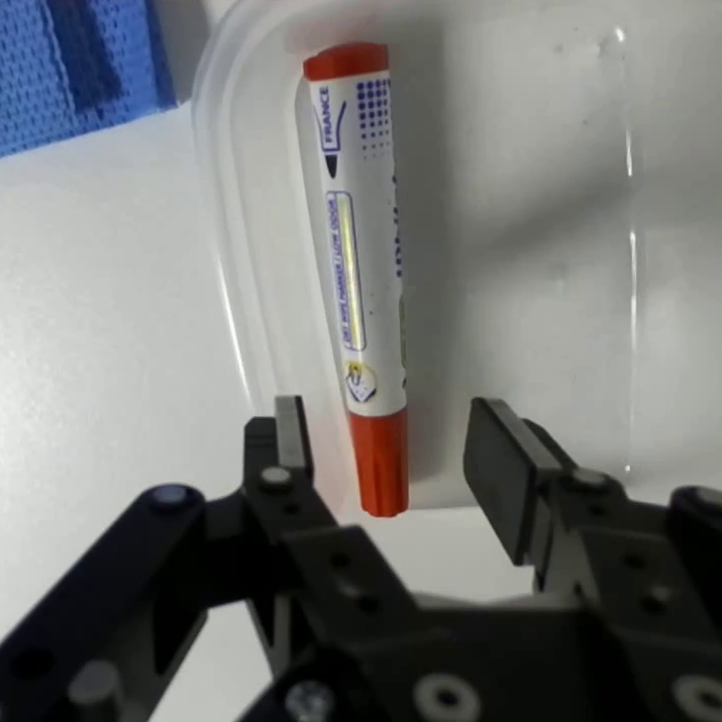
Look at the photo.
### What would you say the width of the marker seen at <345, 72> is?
~1.9 centimeters

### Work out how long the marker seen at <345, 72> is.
~13.7 centimeters

